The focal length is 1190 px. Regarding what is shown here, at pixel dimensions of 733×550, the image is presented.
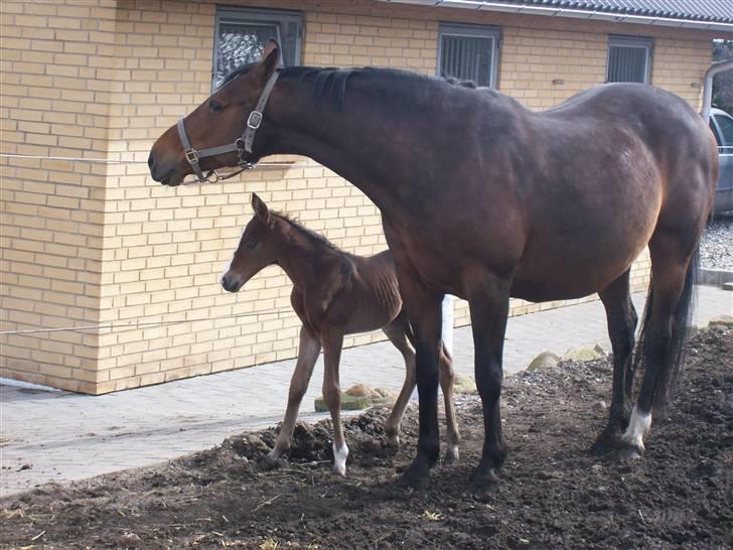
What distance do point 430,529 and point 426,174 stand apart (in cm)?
170

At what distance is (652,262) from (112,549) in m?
3.57

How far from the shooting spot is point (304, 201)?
36.3ft

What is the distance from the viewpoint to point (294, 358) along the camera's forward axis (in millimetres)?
11125

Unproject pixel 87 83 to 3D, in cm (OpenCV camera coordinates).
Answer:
(-217, -149, 920)

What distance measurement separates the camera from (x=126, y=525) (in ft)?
18.6

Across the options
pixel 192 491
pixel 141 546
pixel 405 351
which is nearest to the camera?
pixel 141 546

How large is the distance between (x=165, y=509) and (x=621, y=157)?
3.06 meters

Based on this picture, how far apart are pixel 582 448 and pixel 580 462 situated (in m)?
0.38

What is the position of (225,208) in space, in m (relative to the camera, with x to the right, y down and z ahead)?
(-1.23, -0.58, 10.27)

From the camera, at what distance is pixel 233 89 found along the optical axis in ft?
19.1

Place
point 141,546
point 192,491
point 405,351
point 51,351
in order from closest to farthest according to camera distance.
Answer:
1. point 141,546
2. point 192,491
3. point 405,351
4. point 51,351

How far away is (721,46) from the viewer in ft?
96.2

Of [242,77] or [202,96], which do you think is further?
[202,96]

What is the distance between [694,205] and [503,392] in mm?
2498

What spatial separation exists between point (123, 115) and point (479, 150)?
418 cm

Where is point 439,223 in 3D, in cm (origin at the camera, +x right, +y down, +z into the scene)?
(36, -25, 579)

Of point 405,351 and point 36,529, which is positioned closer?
point 36,529

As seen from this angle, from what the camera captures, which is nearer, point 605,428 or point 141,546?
point 141,546

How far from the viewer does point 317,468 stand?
6.80 m

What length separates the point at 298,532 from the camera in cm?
553

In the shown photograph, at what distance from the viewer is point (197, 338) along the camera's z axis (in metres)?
10.2

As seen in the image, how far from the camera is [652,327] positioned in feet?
23.3
